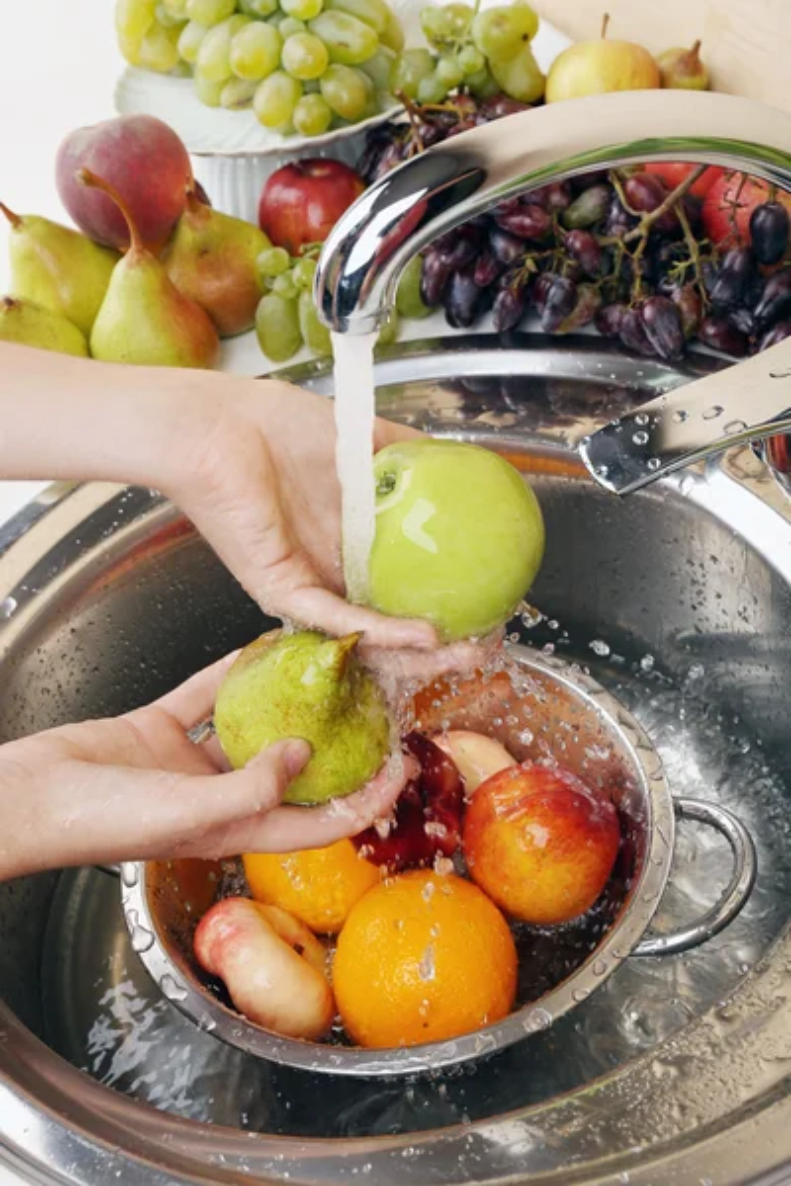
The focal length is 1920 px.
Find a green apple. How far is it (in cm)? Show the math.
Pixel: (451, 536)
Endpoints: (430, 441), (475, 635)
Apparent span = √((475 − 430)² + (635 − 441)²) = 199 px
True span ≈ 8.2 cm
Distance from the camera = focal length × true span / apparent span = 1920 × 8.2 / 199 = 79.1 cm
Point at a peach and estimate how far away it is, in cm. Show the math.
Pixel: (540, 843)
Endpoints: (491, 777), (588, 908)
Apparent span = √((588 − 491)² + (908 − 777)²) = 163 px
True span ≈ 7.1 cm
Distance from the camera = focal length × true span / apparent span = 1920 × 7.1 / 163 = 83.6 cm
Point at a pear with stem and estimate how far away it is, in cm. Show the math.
Pixel: (147, 309)
Endpoints: (80, 170), (176, 364)
Apparent span = √((176 − 80)² + (364 − 170)²) = 216 px
True span ≈ 11.2 cm
Distance from the camera = focal length × true span / apparent span = 1920 × 11.2 / 216 = 99.6 cm
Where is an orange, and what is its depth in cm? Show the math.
Pixel: (424, 961)
Endpoints: (337, 1003), (505, 922)
Apparent span = √((505 − 337)² + (1003 − 922)²) = 187 px
True span ≈ 7.7 cm
Distance from the camera = focal length × true span / apparent span = 1920 × 7.7 / 187 = 79.1 cm
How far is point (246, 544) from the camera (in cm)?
85.9
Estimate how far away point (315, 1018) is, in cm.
81.0
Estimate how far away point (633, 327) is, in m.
0.976
